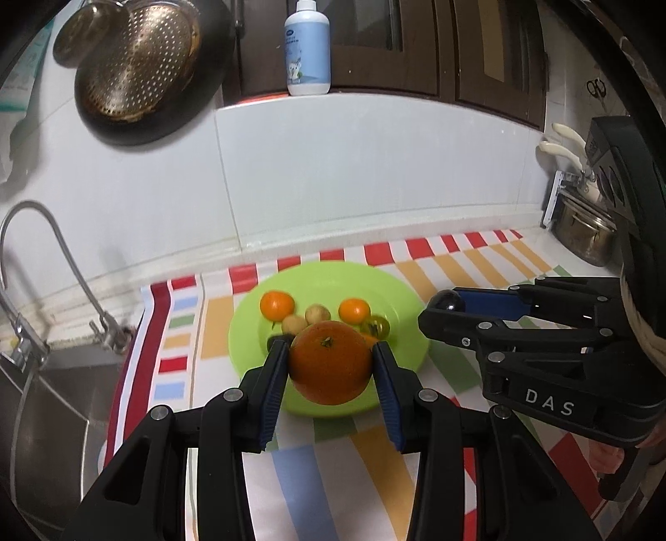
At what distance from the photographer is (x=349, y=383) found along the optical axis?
10.3cm

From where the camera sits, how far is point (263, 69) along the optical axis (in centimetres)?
26.2

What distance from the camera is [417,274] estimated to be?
359mm

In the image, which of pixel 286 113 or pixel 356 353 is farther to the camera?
pixel 286 113

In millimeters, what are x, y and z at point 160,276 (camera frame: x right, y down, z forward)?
(-258, -10, 327)

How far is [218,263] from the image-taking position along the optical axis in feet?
1.135

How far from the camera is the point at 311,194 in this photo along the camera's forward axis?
1.120 ft

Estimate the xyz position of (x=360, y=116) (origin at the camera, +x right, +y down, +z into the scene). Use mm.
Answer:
(40, -222, 287)

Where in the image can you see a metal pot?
[583, 233]

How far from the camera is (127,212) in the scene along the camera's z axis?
0.881 ft

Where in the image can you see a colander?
(137, 71)

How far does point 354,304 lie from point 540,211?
59.1 cm

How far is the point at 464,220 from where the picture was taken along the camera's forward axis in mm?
421

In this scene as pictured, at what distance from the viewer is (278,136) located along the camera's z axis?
28.0cm

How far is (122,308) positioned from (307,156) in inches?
15.10

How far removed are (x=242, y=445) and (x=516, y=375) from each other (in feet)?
0.302

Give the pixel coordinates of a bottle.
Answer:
[307, 48]

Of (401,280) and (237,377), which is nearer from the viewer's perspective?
(237,377)

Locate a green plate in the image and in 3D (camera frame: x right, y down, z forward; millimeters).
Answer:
(387, 287), at (72, 6, 314)

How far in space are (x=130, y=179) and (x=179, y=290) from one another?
181 mm

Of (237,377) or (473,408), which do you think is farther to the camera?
(237,377)
